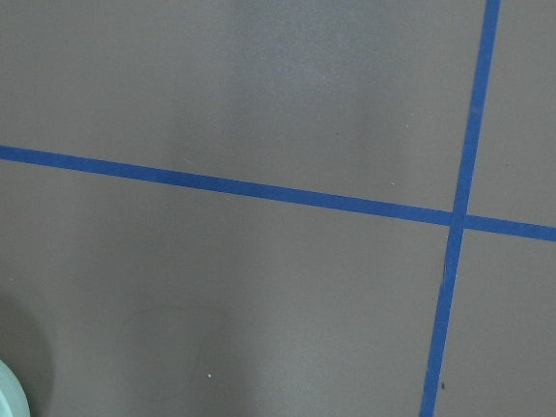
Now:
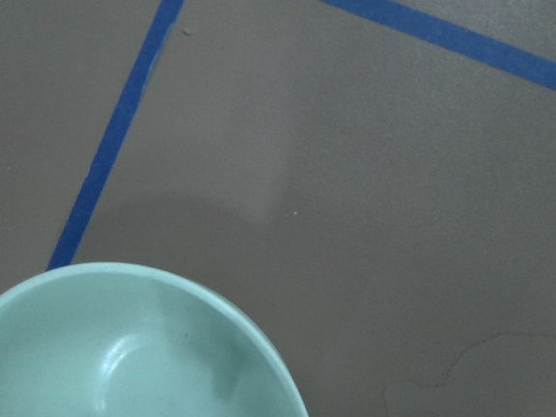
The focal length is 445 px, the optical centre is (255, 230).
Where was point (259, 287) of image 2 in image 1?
[3, 326]
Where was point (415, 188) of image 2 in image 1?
[70, 248]
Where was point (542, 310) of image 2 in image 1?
[152, 294]
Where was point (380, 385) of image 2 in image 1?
[84, 360]
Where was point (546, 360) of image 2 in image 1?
[162, 320]
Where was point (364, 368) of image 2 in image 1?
[72, 353]
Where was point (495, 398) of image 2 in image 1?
[143, 348]
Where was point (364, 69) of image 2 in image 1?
[25, 190]
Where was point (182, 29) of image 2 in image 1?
out of view
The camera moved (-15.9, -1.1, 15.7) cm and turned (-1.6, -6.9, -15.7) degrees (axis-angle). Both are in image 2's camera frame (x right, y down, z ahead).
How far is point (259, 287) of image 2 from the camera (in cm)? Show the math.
In image 1: (3, 326)
Lens distortion: small
Corrected for the turn = (3, 326) rotated by (1.6, 6.9, 15.7) degrees = (56, 248)
Shift in x = 56 - 259 = -203 px
Pixels from centre = 56 - 255 = -199 px
Depth = (focal length * move right - pixels from centre * move ahead) / shift = (445 * (-15.9) - (-199) * 15.7) / (-203) = (-7075.5 - (-3124.3)) / (-203) = -3951.2 / (-203) = 19.5 cm
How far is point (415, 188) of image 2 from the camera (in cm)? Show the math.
In image 1: (70, 248)
Lens distortion: small
Corrected for the turn = (70, 248) rotated by (1.6, 6.9, 15.7) degrees = (133, 194)
Shift in x = 133 - 415 = -282 px
Pixels from centre = 133 - 255 = -122 px
Depth = (focal length * move right - pixels from centre * move ahead) / shift = (445 * (-15.9) - (-122) * 15.7) / (-282) = (-7075.5 - (-1915.4)) / (-282) = -5160.1 / (-282) = 18.3 cm
